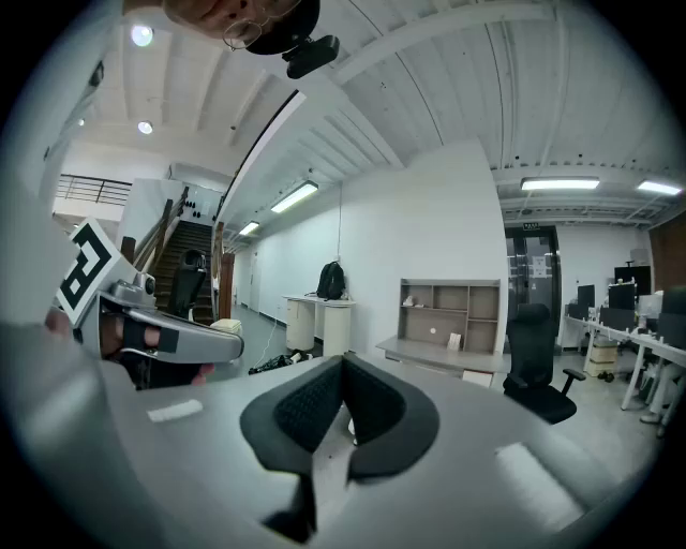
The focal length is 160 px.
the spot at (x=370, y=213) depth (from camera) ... 2.0 meters.
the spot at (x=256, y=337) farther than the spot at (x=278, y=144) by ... 1.0 meters.
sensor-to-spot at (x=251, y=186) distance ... 2.1 meters.
